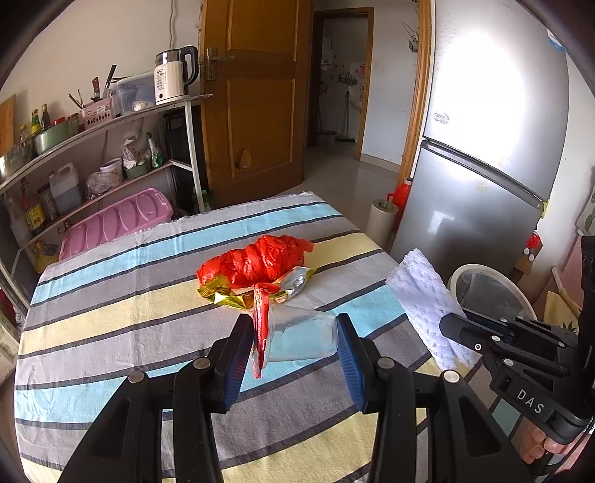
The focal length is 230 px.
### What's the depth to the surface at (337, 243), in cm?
31.7

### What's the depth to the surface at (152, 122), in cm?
89.4

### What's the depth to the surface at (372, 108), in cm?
196.9

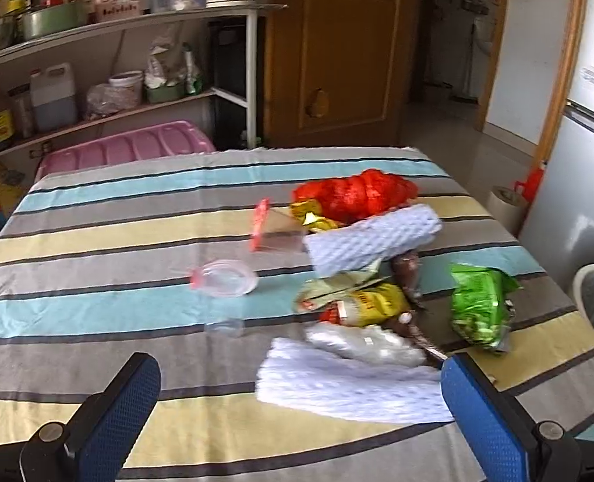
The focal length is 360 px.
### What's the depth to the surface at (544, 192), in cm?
73.2

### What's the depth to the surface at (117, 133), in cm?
113.5

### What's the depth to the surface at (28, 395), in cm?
17.6

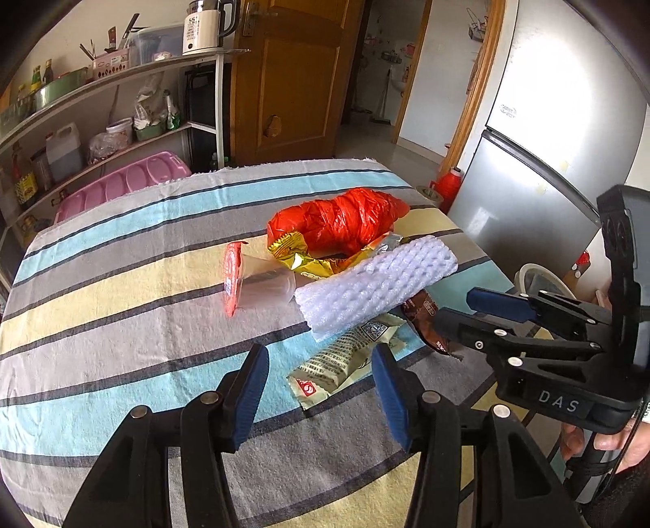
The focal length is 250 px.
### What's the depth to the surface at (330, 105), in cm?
120.9

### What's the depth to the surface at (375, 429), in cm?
12.4

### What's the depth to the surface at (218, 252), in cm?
19.6

